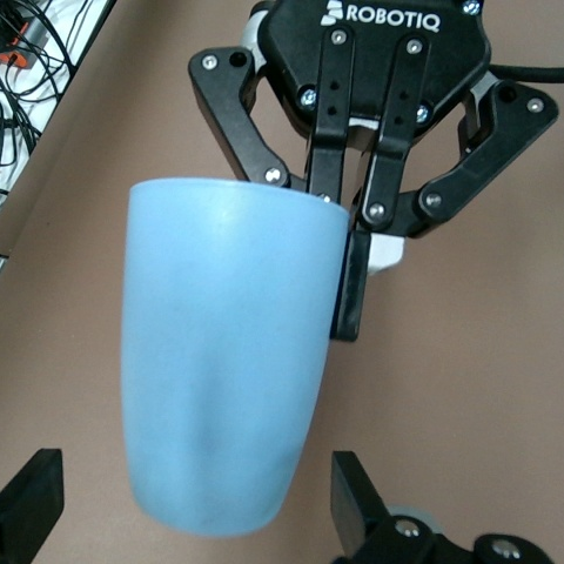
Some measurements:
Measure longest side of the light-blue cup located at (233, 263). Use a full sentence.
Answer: The actual length of the light-blue cup located at (233, 263) is close to 0.111 m.
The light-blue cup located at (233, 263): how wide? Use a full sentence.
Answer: The width of the light-blue cup located at (233, 263) is 0.068 m.
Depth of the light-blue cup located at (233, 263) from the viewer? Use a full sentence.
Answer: As far as I can tell, the light-blue cup located at (233, 263) is 0.131 m from the camera.
